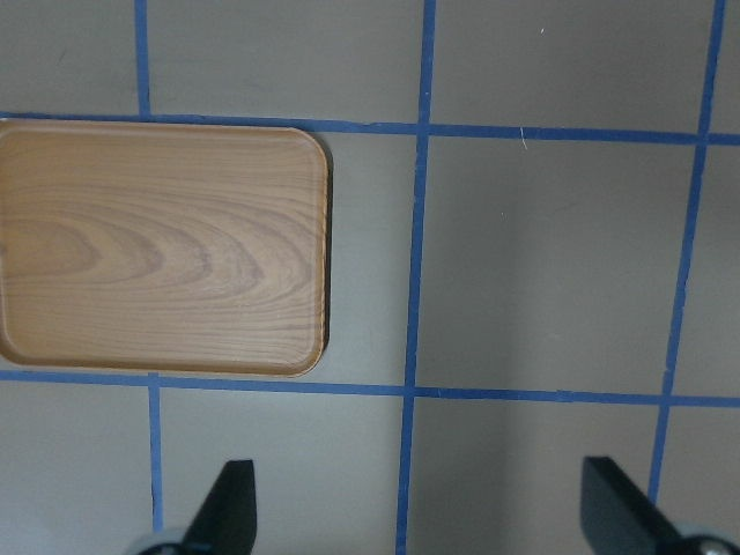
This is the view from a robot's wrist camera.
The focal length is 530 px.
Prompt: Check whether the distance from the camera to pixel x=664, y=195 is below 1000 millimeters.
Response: Yes.

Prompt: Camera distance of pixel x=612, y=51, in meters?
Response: 0.451 meters.

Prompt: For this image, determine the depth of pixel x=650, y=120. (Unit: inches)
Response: 18.1 inches.

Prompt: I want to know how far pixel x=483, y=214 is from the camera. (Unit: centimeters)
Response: 47.6 centimeters.

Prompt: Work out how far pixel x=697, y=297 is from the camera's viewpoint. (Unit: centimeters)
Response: 48.6 centimeters.

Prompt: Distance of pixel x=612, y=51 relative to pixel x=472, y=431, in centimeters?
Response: 36.0 centimeters.

